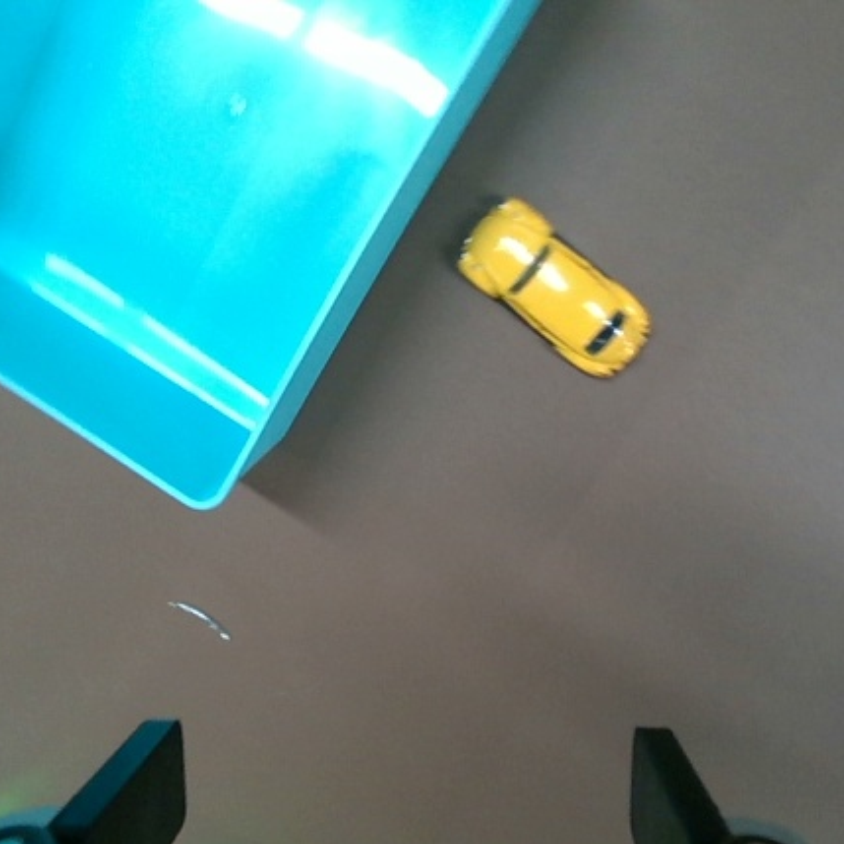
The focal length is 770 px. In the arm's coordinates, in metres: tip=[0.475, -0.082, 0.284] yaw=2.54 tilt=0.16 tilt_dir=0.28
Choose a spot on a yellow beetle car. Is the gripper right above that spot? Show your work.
Yellow beetle car: pixel (514, 256)
Where the gripper would land: (490, 483)
Gap right in the picture ≈ 0.016 m
Gap up in the picture ≈ 0.124 m
Picture right, in the arm's axes = (cos(yaw), sin(yaw)) = (cos(2.54), sin(2.54)) = (-0.824, 0.566)
Picture up, in the arm's axes = (-sin(yaw), cos(yaw)) = (-0.566, -0.824)
Move = gap right * picture right + gap up * picture up = 0.016 * (-0.824, 0.566) + 0.124 * (-0.566, -0.824) = (-0.083, -0.093) m
Goal = tip + move = (0.475, -0.082) + (-0.083, -0.093) = (0.392, -0.175) m
Distance to move = sqrt((-0.083)^2 + (-0.093)^2) = 0.125 m
Lined up (within 0.02 m)? 0.125 >= 0.02, so no
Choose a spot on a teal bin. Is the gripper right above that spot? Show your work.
Teal bin: pixel (138, 205)
Where the gripper would land: (490, 483)
Gap right in the picture ≈ -0.195 m
Gap up in the picture ≈ 0.159 m
Picture right, in the arm's axes = (cos(yaw), sin(yaw)) = (cos(2.54), sin(2.54)) = (-0.824, 0.566)
Picture up, in the arm's axes = (-sin(yaw), cos(yaw)) = (-0.566, -0.824)
Move = gap right * picture right + gap up * picture up = -0.195 * (-0.824, 0.566) + 0.159 * (-0.566, -0.824) = (0.071, -0.241) m
Goal = tip + move = (0.475, -0.082) + (0.071, -0.241) = (0.546, -0.323) m
Distance to move = sqrt(0.071^2 + (-0.241)^2) = 0.251 m
Lined up (within 0.02 m)? 0.251 >= 0.02, so no
